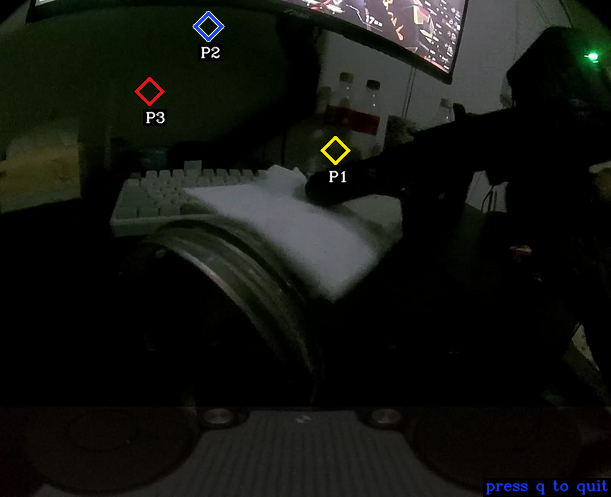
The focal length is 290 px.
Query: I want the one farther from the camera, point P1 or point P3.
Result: point P1
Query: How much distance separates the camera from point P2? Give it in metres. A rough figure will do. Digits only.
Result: 0.40
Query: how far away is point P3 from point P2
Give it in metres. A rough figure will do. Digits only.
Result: 0.17
